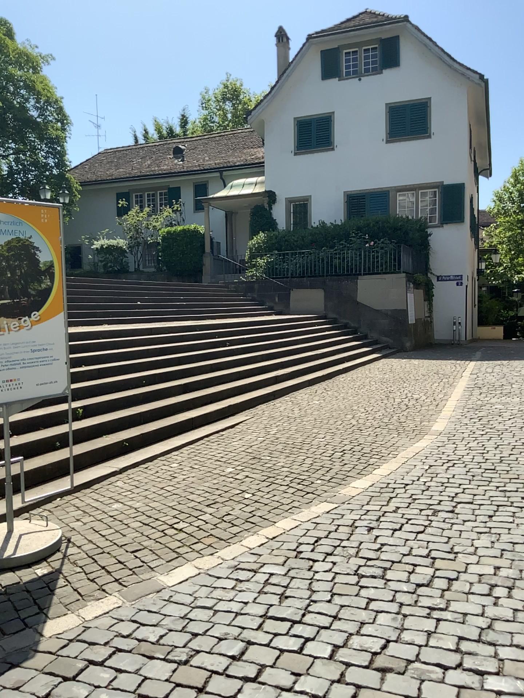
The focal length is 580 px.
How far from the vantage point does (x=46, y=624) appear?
2.96 m

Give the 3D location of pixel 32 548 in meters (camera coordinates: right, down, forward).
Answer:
(-1.46, 1.27, 3.68)

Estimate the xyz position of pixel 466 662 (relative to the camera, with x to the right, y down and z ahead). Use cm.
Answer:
(87, 135, 249)

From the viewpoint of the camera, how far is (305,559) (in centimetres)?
360

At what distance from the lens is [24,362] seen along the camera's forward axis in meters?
3.87

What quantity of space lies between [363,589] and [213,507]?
1558 millimetres

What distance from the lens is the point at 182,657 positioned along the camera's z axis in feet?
8.57

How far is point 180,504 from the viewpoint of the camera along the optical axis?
14.6 ft

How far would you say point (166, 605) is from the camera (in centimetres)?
311

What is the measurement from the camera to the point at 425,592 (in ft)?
10.2

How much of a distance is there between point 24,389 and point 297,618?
2.29 meters

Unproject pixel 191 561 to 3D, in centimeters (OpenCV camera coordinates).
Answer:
(-45, 135, 366)

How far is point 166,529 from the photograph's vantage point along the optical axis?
13.4 ft

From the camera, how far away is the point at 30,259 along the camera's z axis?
3865 mm
